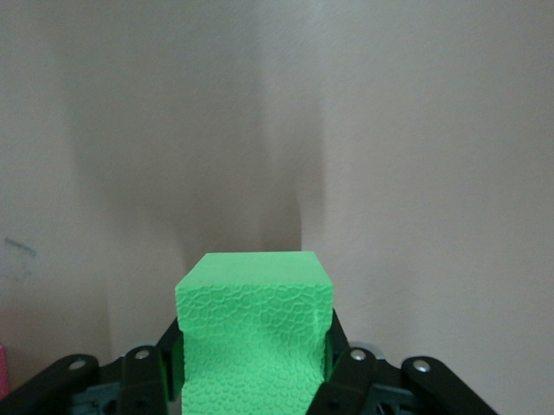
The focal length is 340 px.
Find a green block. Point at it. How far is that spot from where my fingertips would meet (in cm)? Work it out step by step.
Where the fingertips would meet: at (258, 337), depth ≈ 16.4 cm
Green block: at (254, 310), depth ≈ 12.8 cm
Ahead = object depth - fingertip depth = 12.8 - 16.4 = -3.6 cm
Right of the fingertips ≈ 0.1 cm
Down from the fingertips ≈ -2.4 cm
Straight-line distance = √(ahead² + right² + down²) = √((-3.6)² + 0.1² + (-2.4)²) = 4.3 cm
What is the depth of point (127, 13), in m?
0.187
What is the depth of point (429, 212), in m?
0.211
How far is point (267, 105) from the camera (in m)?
0.197
